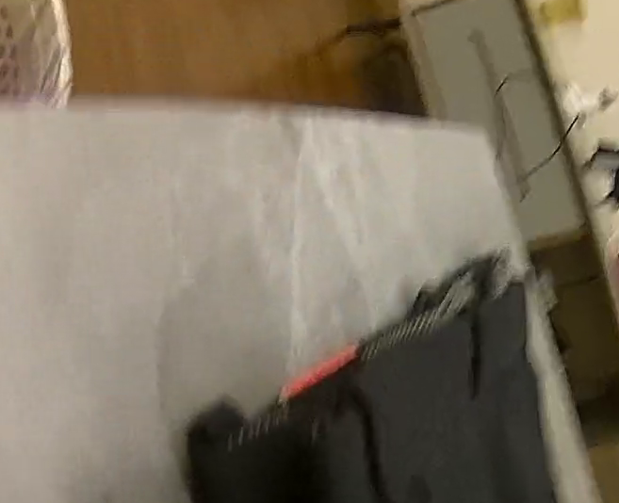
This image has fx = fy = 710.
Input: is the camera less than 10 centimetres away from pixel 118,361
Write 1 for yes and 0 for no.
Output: 0
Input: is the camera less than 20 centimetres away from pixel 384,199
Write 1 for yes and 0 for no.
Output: 0
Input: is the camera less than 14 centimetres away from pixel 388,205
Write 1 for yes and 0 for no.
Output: 0
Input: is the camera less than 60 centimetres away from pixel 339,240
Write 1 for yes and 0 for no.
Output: 1
